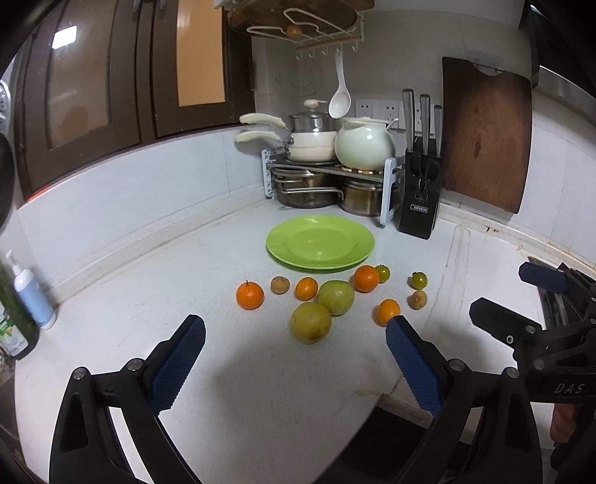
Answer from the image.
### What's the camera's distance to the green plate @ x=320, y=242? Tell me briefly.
47.7 cm, roughly.

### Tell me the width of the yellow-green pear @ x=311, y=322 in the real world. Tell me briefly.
Somewhere near 4.8 cm.

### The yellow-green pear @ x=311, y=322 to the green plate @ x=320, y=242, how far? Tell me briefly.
24.7 cm

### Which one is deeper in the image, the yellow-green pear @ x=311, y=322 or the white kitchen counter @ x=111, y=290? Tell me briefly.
Probably the white kitchen counter.

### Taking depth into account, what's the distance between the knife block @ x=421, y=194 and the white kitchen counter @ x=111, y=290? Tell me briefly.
About 70.2 cm.

